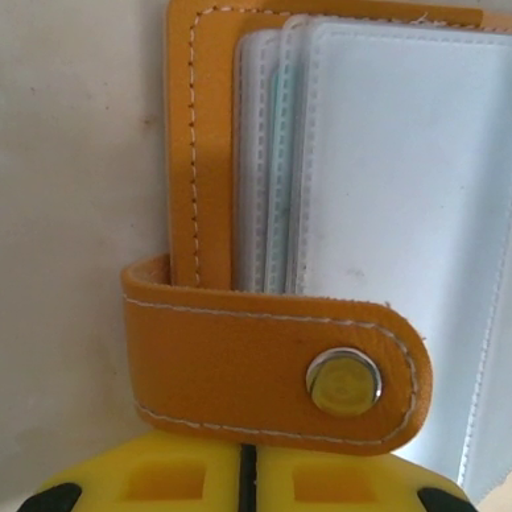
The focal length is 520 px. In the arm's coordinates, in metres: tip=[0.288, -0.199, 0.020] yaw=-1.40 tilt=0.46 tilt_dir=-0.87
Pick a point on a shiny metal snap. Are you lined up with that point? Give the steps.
Shiny metal snap: at (342, 376)
Where the gripper would land: (232, 409)
Offset right in the image ~ 0.002 m
Offset up in the image ~ 0.022 m
Image right, in the arm's axes = (cos(yaw), sin(yaw)) = (cos(-1.40), sin(-1.40)) = (0.170, -0.985)
Image up, in the arm's axes = (-sin(yaw), cos(yaw)) = (0.985, 0.170)
Move = offset right * image right + offset up * image up = 0.002 * (0.170, -0.985) + 0.022 * (0.985, 0.170) = (0.022, 0.002) m
New position = tip + move = (0.288, -0.199) + (0.022, 0.002) = (0.310, -0.197) m
Distance to move = sqrt(0.022**2 + 0.002**2) = 0.022 m
Lined up (within 0.02 m)? 0.022 >= 0.02, so no
